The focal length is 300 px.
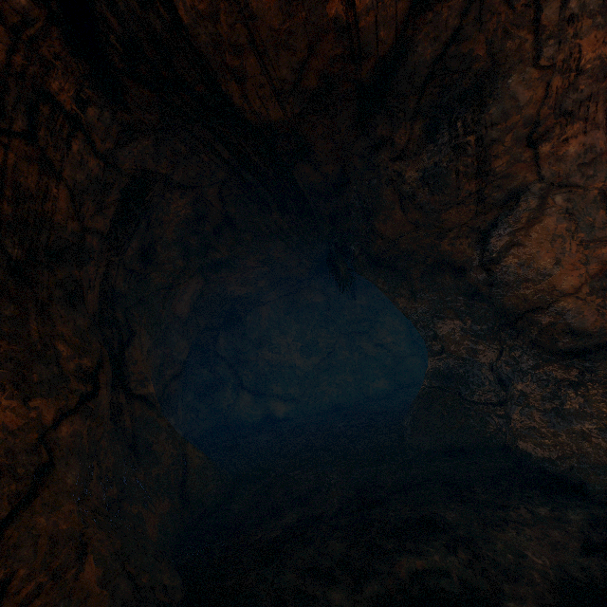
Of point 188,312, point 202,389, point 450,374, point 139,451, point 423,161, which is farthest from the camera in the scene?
point 202,389

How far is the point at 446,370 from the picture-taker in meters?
5.67

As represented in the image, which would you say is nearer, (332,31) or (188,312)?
(332,31)

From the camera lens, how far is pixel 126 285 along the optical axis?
5.00 m

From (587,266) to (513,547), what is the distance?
9.31 feet

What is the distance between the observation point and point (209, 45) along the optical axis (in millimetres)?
2541

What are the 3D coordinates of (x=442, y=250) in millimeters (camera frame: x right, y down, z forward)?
(2035, -771, 4445)

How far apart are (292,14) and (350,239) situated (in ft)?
13.5

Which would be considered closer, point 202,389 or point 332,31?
point 332,31

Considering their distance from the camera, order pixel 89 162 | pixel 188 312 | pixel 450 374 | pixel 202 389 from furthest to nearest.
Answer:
pixel 202 389 → pixel 188 312 → pixel 450 374 → pixel 89 162

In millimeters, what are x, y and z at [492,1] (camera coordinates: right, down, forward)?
(1699, -2712, 2725)

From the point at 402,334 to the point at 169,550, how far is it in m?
10.2

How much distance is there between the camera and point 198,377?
1002 centimetres

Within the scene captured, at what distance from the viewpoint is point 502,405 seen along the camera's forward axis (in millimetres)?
4438

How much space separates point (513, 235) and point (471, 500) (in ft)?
9.54

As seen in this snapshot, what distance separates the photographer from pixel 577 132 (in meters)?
3.15

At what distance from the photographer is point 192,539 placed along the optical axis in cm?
381

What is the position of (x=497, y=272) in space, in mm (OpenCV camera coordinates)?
(2395, -381, 3748)

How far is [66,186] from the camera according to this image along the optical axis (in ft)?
9.16

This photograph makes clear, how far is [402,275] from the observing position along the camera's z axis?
5918 millimetres

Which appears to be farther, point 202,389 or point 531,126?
point 202,389

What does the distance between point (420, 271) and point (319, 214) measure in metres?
2.48

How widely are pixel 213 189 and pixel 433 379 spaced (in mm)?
5282
